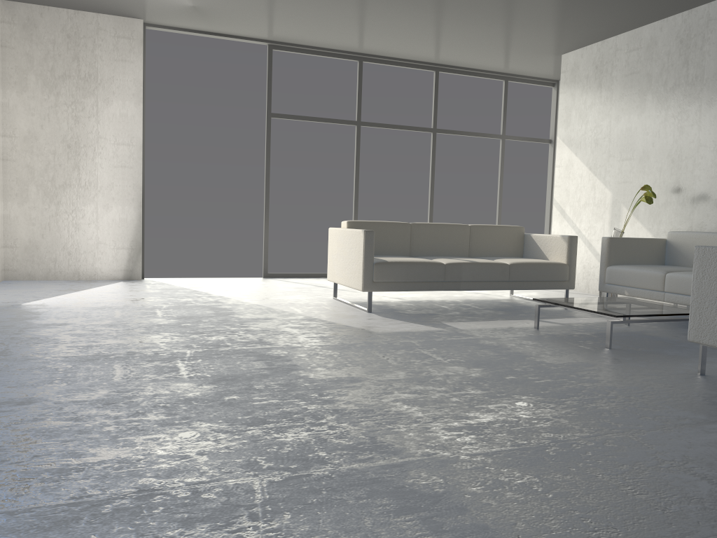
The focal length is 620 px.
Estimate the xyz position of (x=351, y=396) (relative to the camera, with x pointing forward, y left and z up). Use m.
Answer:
(2.32, 0.02, -0.48)

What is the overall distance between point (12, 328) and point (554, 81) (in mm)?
6756

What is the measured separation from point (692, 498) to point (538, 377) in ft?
3.85

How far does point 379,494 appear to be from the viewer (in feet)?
4.91

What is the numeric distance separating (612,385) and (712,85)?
3.55 meters

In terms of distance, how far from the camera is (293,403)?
2.21m

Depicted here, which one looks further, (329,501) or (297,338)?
(297,338)

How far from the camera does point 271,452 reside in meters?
1.74

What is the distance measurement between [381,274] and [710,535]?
10.5ft

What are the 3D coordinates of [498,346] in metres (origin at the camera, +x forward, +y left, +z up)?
(3.37, -0.76, -0.42)

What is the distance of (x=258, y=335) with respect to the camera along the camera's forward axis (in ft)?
11.4

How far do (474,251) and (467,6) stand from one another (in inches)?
81.9

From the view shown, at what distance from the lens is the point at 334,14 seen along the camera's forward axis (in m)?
5.60

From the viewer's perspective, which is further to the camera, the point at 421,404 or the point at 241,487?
the point at 421,404

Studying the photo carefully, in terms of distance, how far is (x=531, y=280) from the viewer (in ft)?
16.1

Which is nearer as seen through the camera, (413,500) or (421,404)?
(413,500)

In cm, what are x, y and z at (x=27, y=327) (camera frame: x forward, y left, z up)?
(347, 185, -33)

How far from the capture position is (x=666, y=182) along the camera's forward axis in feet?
17.7

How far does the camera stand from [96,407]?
2.09 meters

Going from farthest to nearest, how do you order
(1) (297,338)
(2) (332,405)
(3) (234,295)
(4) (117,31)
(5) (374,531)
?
(4) (117,31)
(3) (234,295)
(1) (297,338)
(2) (332,405)
(5) (374,531)

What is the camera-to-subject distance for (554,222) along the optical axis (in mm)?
6765

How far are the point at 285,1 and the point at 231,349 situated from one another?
349 centimetres

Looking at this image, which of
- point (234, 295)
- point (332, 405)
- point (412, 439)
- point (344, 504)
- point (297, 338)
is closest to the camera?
point (344, 504)
